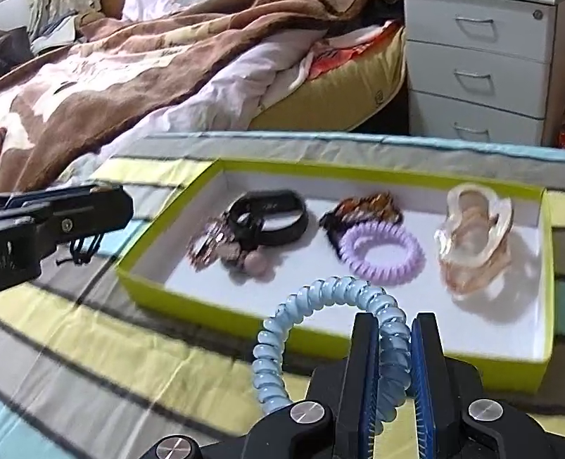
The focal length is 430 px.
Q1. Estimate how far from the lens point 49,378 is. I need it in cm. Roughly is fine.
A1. Somewhere near 27cm.

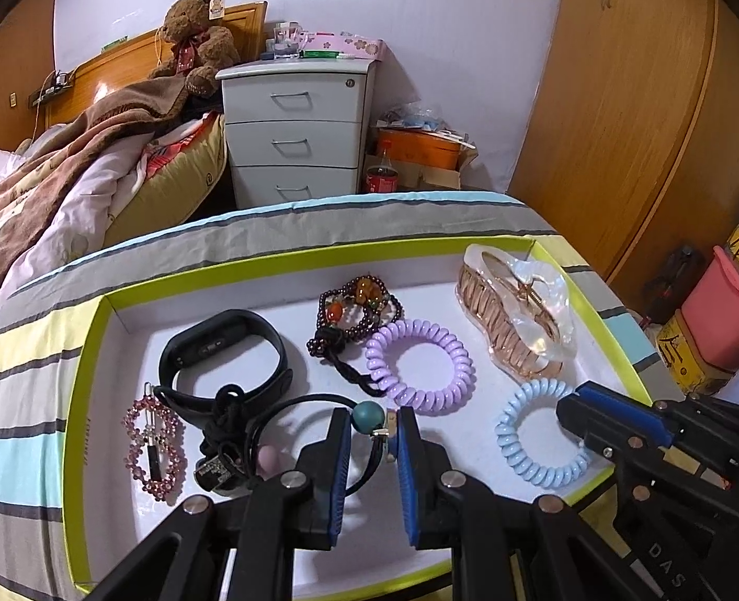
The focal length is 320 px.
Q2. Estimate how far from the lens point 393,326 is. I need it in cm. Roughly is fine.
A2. Somewhere near 16cm.

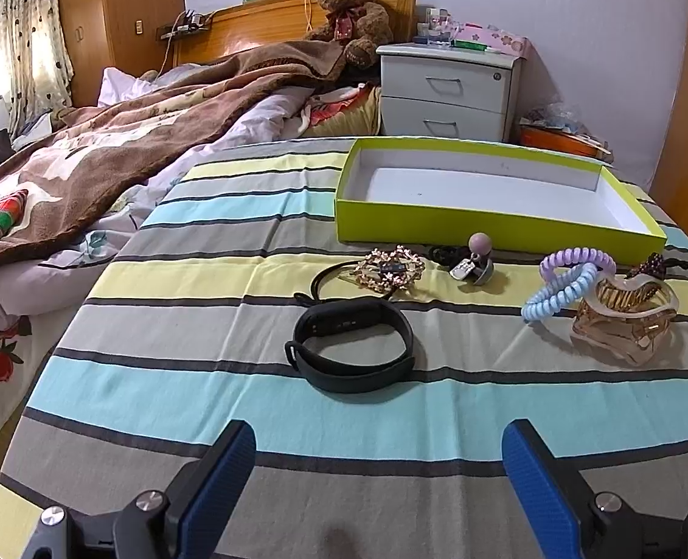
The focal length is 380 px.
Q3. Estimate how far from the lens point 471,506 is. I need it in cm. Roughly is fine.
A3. Somewhere near 13cm.

